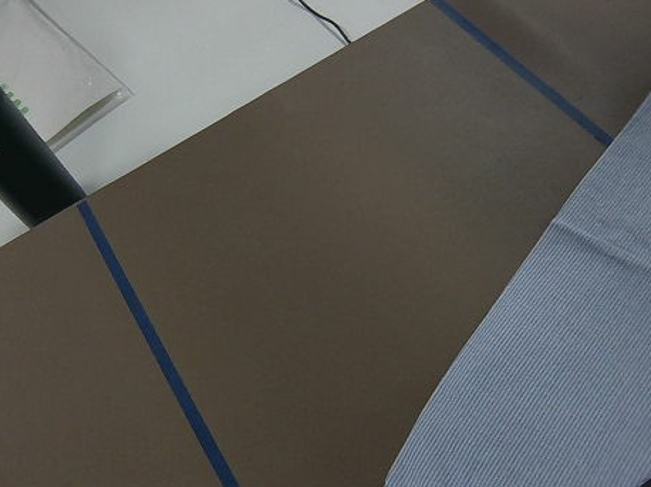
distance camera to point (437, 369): 48.0 cm.
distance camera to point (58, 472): 47.9 cm.
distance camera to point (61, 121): 80.3 cm.
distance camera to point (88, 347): 52.9 cm.
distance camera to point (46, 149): 63.8 cm.
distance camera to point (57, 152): 78.6 cm.
